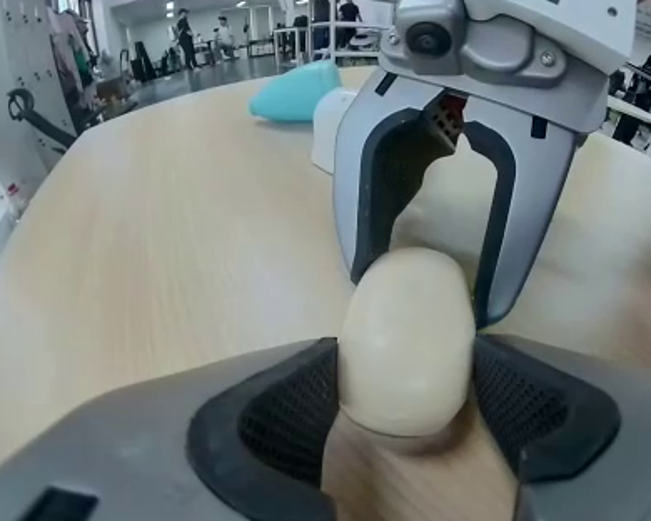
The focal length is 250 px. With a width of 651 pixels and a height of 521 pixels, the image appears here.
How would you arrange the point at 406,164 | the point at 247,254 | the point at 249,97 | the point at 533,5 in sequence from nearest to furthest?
1. the point at 533,5
2. the point at 406,164
3. the point at 247,254
4. the point at 249,97

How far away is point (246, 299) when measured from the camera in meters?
0.16

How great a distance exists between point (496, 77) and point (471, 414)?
0.16m

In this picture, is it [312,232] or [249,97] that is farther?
[249,97]

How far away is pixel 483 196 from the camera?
197 millimetres

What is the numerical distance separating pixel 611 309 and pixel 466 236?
0.399 feet

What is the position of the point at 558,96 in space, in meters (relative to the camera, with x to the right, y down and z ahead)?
(0.106, -0.077, 0.068)

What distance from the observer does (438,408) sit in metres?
0.09

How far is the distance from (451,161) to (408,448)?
266mm

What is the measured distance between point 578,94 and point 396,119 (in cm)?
9.7

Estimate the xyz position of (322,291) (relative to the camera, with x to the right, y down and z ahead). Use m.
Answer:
(-0.002, 0.019, 0.156)

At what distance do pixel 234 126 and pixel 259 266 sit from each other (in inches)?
12.90

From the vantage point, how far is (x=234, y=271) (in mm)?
176

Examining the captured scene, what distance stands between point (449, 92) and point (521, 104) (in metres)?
0.04

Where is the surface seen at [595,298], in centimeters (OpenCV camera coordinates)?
(17.7, 3.6, 11.0)

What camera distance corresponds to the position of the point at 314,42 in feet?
9.35

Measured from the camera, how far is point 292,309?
15.0 cm

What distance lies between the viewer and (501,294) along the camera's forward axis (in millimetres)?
106

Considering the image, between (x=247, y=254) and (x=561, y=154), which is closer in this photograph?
(x=561, y=154)

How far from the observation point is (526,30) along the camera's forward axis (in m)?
0.06

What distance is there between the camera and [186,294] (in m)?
0.17

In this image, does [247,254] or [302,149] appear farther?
[302,149]

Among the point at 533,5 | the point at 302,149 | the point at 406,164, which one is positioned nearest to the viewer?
the point at 533,5
